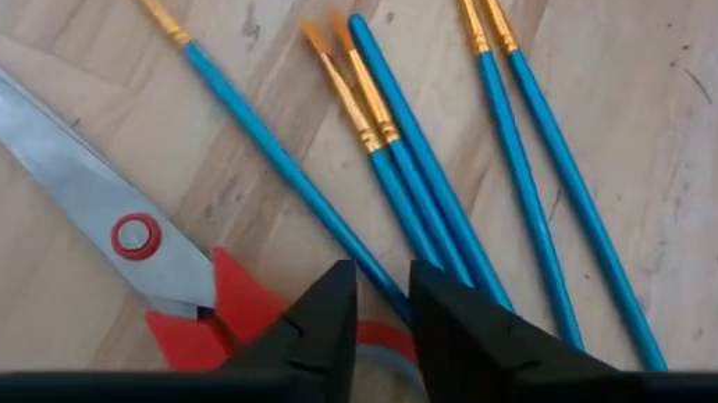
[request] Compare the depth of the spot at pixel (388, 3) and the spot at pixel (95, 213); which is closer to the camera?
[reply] spot at pixel (95, 213)
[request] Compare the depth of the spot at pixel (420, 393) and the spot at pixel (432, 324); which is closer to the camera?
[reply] spot at pixel (432, 324)
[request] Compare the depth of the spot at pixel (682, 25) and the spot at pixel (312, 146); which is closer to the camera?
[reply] spot at pixel (312, 146)
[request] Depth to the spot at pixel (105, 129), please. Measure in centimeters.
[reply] 10.3
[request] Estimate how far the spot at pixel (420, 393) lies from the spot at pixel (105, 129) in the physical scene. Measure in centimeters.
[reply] 9.8
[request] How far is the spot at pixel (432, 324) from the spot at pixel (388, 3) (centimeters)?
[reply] 8.6
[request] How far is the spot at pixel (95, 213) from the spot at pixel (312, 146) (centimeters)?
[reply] 5.2
